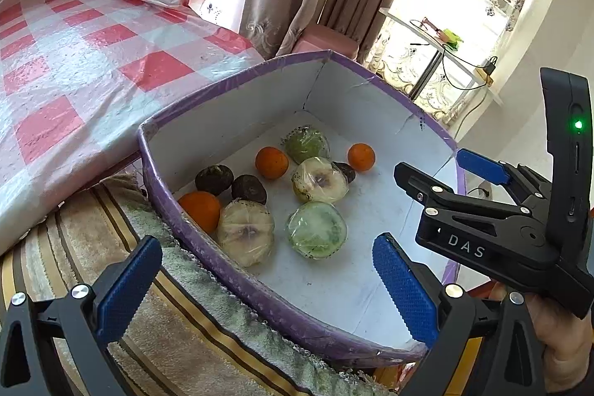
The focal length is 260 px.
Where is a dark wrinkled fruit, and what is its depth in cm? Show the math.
Position in the image: (246, 187)
Opposite edges: (231, 184), (265, 191)
Apparent size = sqrt((265 - 231)**2 + (191 - 184)**2) = 35 px
Actual size ~ 3.8 cm
Distance from the camera = focal length * actual size / apparent size = 260 * 3.8 / 35 = 28.2 cm
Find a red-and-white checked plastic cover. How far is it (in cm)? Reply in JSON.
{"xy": [73, 35], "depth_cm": 22.2}
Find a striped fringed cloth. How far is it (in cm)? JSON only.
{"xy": [193, 352], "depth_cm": 9.1}
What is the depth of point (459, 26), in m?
1.030
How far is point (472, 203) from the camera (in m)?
0.105
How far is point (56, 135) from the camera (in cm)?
13.8
